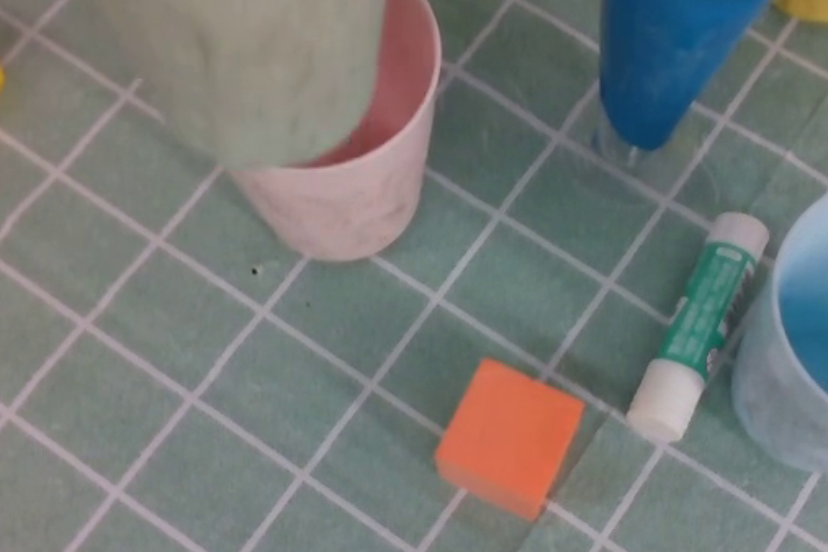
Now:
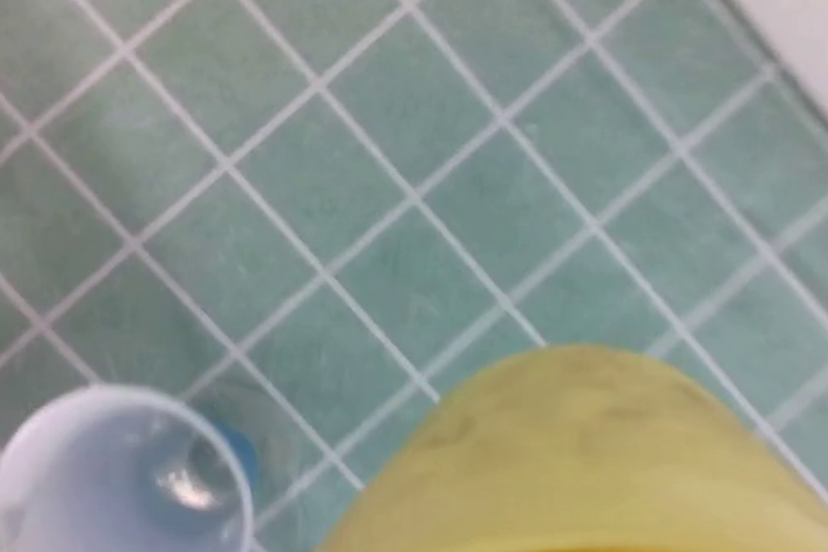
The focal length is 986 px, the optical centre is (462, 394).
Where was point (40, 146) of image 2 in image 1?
out of view
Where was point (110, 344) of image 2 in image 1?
[513, 74]
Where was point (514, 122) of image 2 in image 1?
out of view
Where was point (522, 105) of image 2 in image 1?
out of view
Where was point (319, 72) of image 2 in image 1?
out of view
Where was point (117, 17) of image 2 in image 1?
out of view
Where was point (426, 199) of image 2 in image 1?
out of view
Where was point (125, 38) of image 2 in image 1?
out of view
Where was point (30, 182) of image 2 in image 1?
out of view
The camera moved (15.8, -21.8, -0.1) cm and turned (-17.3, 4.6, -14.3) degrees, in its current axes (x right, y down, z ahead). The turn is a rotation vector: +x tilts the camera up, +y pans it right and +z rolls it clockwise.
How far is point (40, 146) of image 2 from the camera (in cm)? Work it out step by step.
Same point in image 1: out of view, so can't triangulate
Estimated depth ≈ 33.9 cm
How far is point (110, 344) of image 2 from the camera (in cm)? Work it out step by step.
Same point in image 1: (513, 74)
Lens distortion: small
Corrected for the turn = (513, 74) rotated by (17.3, -4.6, 14.3) degrees = (566, -280)
Disparity in y = -280 - 344 = -624 px
Pixels from centre = -280 - 394 = -674 px
Depth = (focal length × move down - pixels from centre × move ahead) / disparity = (986 × (-21.8) - (-674) × (-0.1)) / (-624) = (-21494.8 - 67.4) / (-624) = -21562.2 / (-624) = 34.6 cm
